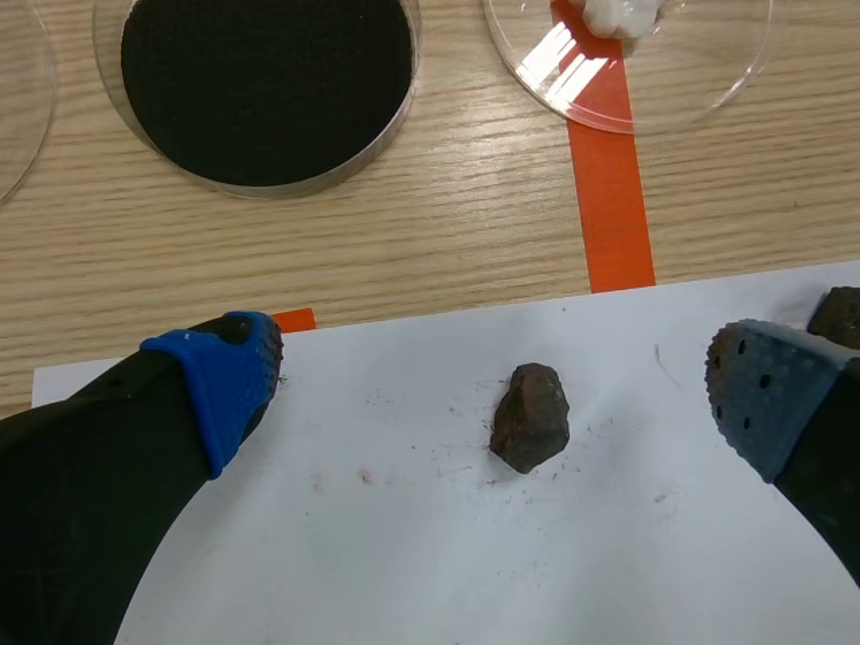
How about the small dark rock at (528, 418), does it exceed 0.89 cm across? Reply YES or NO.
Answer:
YES
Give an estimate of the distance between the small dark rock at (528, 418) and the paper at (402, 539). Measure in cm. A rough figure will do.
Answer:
around 5 cm
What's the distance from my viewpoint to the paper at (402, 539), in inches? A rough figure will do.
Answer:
around 6 in
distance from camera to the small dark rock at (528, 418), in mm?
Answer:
around 135 mm
